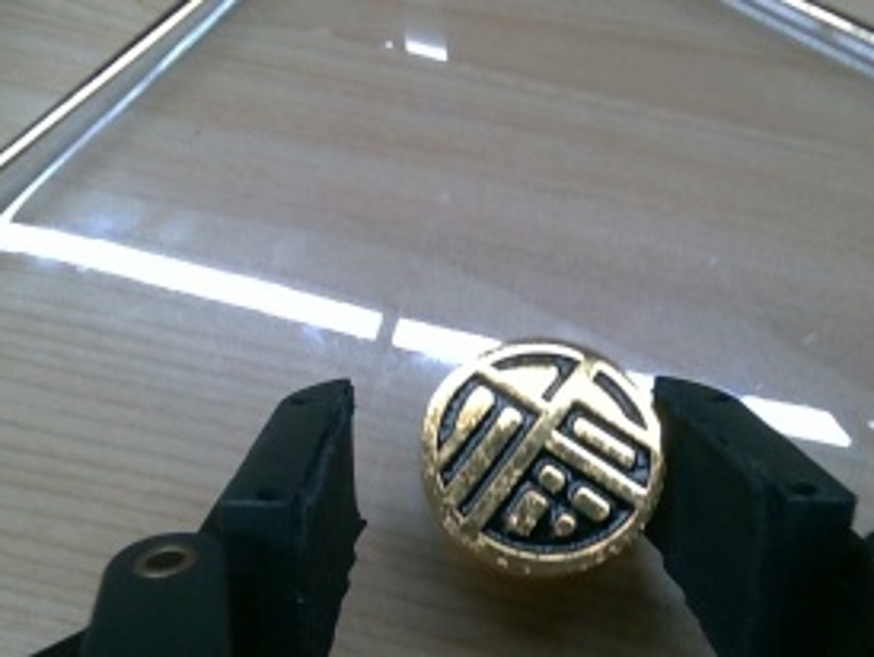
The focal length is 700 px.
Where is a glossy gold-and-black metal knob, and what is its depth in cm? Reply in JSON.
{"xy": [543, 457], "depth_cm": 8.2}
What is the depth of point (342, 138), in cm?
15.1
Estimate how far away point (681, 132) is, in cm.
14.9
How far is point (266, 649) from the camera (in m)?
0.070
